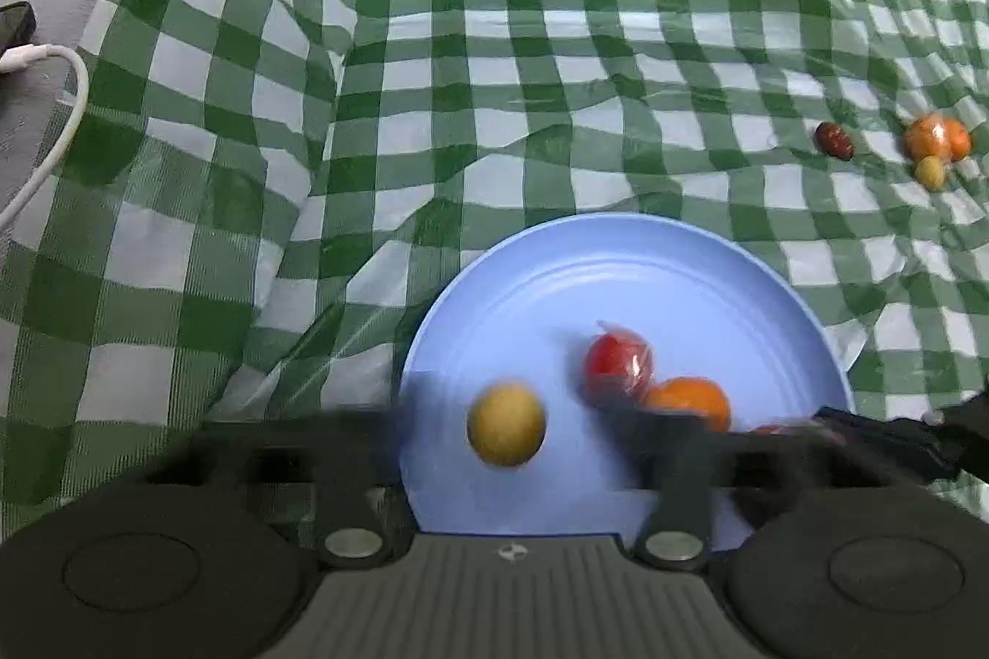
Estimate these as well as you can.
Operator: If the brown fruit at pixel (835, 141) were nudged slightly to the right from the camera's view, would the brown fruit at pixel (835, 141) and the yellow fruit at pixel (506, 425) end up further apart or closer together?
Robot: further apart
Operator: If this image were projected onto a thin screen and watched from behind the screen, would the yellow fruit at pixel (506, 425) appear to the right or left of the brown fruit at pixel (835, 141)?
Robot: right
